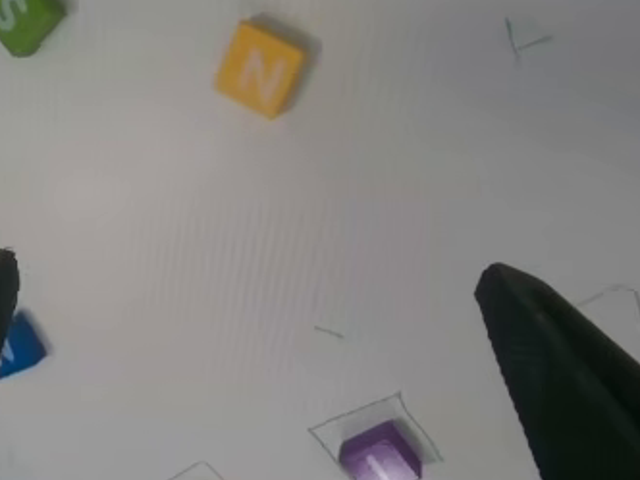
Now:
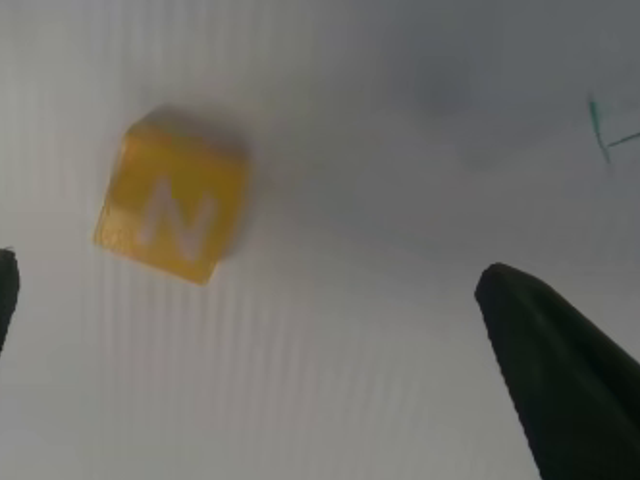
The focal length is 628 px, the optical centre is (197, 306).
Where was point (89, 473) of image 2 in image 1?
[183, 265]
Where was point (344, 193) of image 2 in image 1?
[361, 72]
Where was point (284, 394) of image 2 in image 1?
[315, 210]
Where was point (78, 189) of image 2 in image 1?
[204, 63]
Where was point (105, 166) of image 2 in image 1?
[222, 49]
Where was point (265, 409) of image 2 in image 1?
[302, 221]
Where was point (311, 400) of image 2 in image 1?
[332, 214]
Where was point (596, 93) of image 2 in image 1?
[511, 15]
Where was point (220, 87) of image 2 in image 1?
[295, 3]
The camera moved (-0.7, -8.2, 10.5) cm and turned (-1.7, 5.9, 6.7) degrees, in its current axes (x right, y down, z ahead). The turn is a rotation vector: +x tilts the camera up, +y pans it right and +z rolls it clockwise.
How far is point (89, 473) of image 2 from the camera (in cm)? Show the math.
Same point in image 1: (183, 265)
Lens distortion: small
With the camera's turn undone = (183, 265) rotated by (1.7, -5.9, -6.7) degrees = (112, 252)
Parallax in y = 252 - 473 = -221 px
Pixels from centre = 252 - 306 = -54 px
Depth = (focal length · move down - pixels from centre · move ahead) / parallax = (628 · (-8.2) - (-54) · 10.5) / (-221) = (-5149.6 - (-567)) / (-221) = -4582.6 / (-221) = 20.7 cm
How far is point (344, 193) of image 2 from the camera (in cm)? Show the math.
Same point in image 1: (361, 72)
Lens distortion: small
With the camera's turn undone = (361, 72) rotated by (1.7, -5.9, -6.7) degrees = (266, 42)
Parallax in y = 42 - 193 = -151 px
Pixels from centre = 42 - 306 = -264 px
Depth = (focal length · move down - pixels from centre · move ahead) / parallax = (628 · (-8.2) - (-264) · 10.5) / (-151) = (-5149.6 - (-2772)) / (-151) = -2377.6 / (-151) = 15.7 cm
